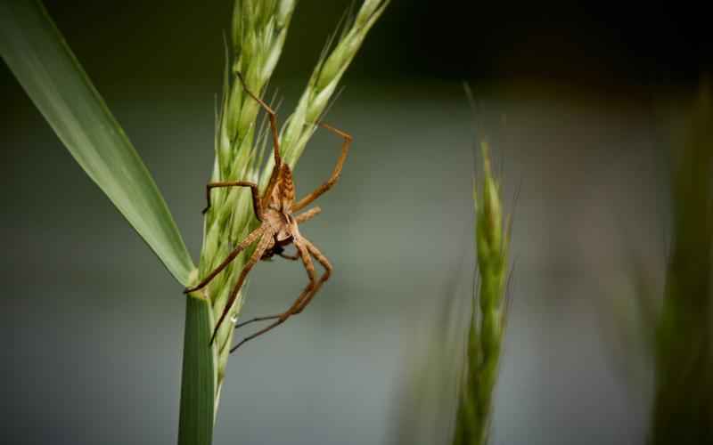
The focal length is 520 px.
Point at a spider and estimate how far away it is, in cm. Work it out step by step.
Pixel: (277, 228)
Edges: (237, 348), (320, 124)
Apparent size = √((320 - 237)² + (348 - 124)²) = 239 px
True size ≈ 3.6 cm
Distance from the camera = focal length · true size / apparent size = 520 · 3.6 / 239 = 7.8 cm
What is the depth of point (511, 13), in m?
0.10
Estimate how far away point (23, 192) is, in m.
0.10
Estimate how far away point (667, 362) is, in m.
0.09
